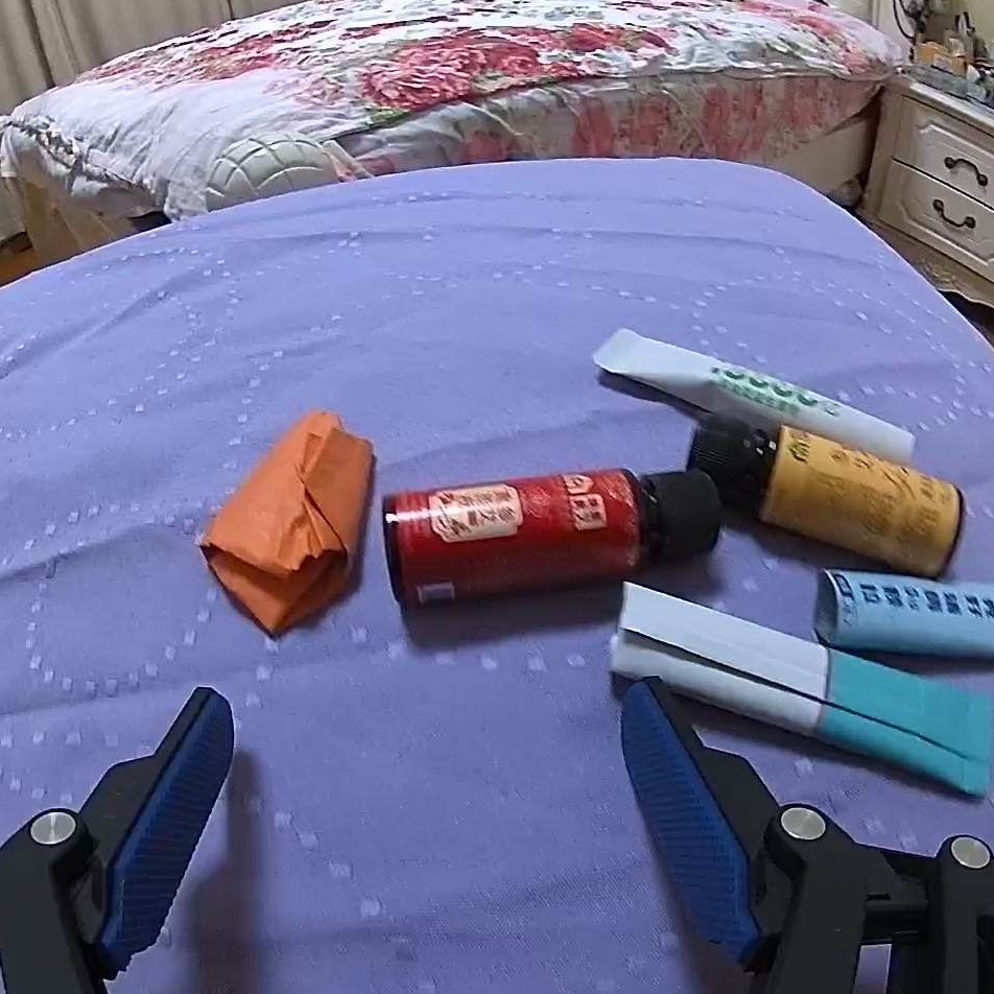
What would you say the width of the red bottle located at [522, 531] is, in mm? Leave out the unit.
Answer: 23
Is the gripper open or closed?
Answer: Open
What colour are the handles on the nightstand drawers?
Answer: Dark brown or black
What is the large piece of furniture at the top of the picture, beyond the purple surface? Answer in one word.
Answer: Bed
